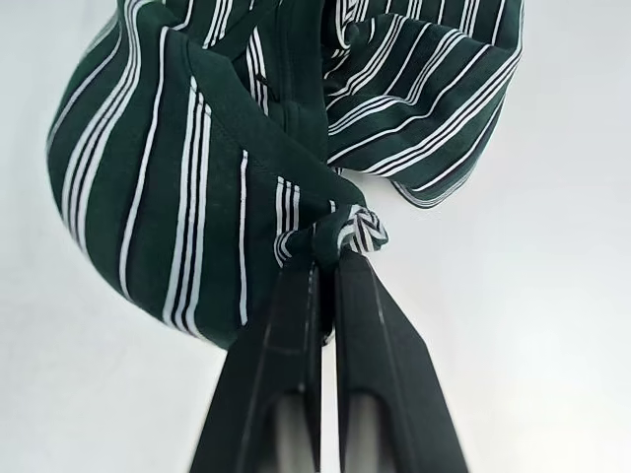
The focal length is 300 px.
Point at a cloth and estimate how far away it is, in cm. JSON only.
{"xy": [211, 120], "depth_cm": 13.3}
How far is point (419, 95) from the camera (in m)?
0.162
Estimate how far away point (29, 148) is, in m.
0.162
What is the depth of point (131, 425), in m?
0.143
